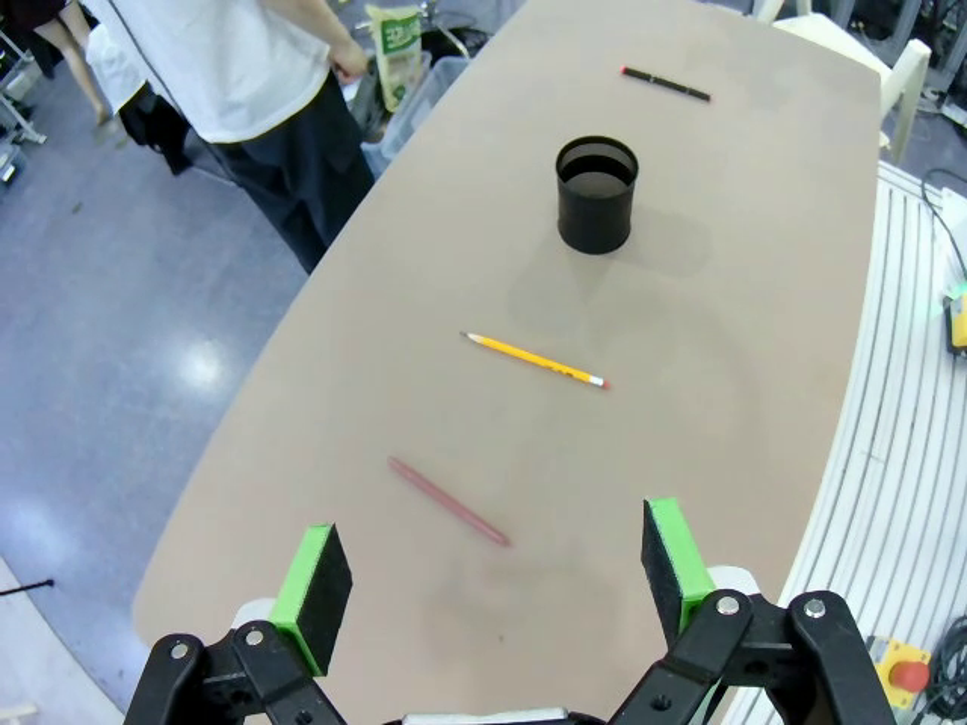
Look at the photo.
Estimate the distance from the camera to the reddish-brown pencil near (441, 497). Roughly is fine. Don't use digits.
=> twenty inches
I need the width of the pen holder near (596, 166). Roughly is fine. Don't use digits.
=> three inches
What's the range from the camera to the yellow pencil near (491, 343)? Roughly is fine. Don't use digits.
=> twenty-two inches
